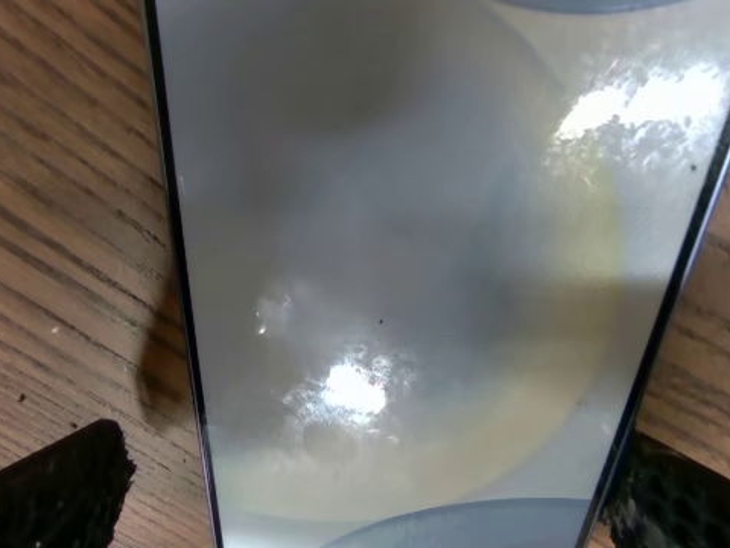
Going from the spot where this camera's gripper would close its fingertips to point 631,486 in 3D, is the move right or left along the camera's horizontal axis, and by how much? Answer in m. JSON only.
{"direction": "right", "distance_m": 0.048}

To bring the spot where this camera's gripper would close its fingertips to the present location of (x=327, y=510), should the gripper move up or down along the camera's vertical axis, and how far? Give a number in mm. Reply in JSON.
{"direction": "down", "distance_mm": 19}

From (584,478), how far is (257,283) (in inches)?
2.93

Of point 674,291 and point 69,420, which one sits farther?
point 69,420

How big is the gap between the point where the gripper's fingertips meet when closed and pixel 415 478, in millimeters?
14

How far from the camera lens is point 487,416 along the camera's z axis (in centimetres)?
9.3

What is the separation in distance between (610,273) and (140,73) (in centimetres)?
7.9

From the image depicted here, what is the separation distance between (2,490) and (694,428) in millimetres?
113

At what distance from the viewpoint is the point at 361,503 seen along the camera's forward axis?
0.11 metres

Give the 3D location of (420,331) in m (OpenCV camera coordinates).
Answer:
(0.010, 0.010, 0.087)

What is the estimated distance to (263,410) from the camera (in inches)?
3.88

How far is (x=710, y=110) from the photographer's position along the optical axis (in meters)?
0.07

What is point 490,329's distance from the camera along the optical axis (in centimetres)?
8.6

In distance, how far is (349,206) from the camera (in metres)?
0.08

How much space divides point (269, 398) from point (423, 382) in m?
0.03

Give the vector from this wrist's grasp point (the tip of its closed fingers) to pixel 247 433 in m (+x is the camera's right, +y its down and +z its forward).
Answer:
(-0.024, -0.001, 0.006)

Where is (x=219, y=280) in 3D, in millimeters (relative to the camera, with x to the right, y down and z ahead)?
(-25, 1, 87)

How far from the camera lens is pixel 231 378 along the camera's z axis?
9.6 cm

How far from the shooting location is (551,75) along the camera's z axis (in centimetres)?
6.8

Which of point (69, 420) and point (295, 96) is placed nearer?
point (295, 96)

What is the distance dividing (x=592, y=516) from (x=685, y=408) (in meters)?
0.03

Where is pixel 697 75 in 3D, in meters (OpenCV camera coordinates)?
(0.045, -0.027, 0.066)

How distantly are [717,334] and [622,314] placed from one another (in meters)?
0.02

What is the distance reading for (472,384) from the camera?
0.09 meters
